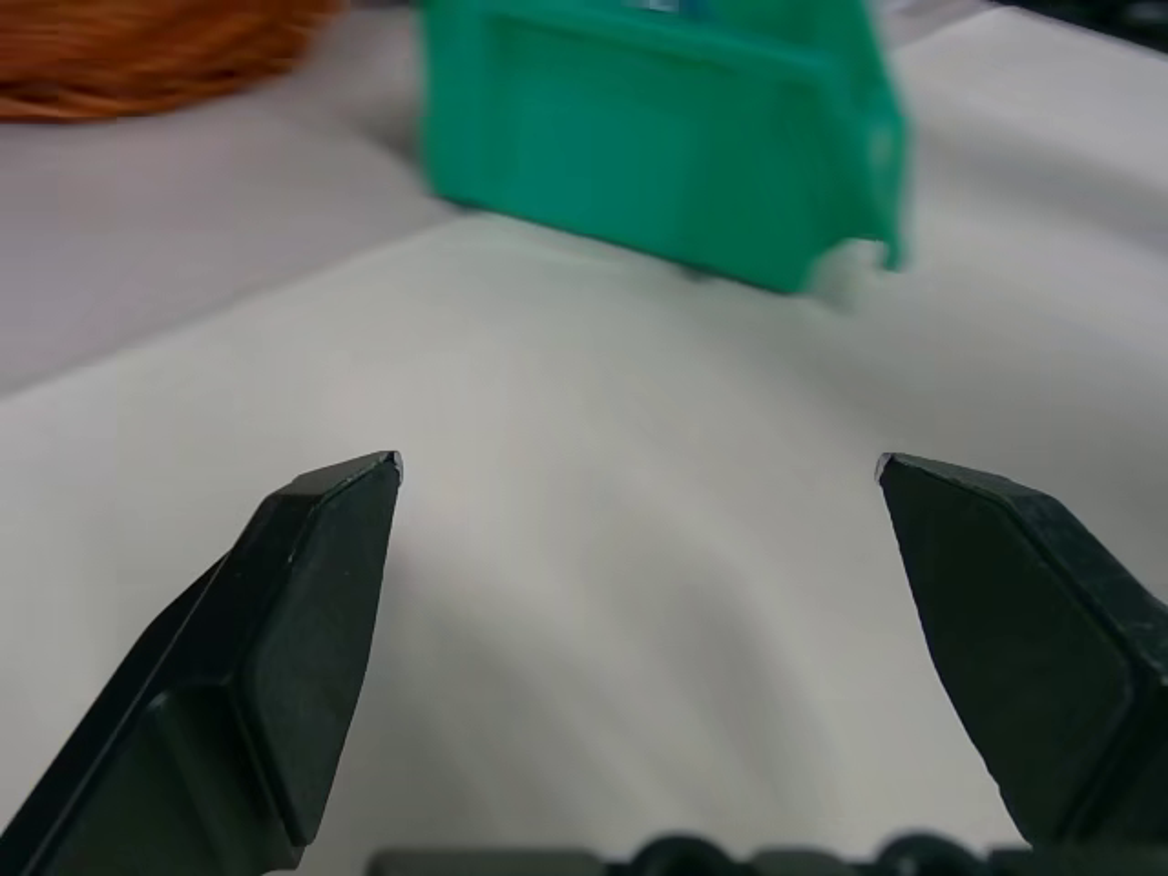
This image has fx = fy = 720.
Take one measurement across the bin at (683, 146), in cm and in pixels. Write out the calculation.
Real span ≈ 17.7 cm
Edges: (422, 146), (906, 146)
Apparent span = 906 - 422 = 484 px
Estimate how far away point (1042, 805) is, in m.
0.068
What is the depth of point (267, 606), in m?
0.064
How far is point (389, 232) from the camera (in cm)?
24.9
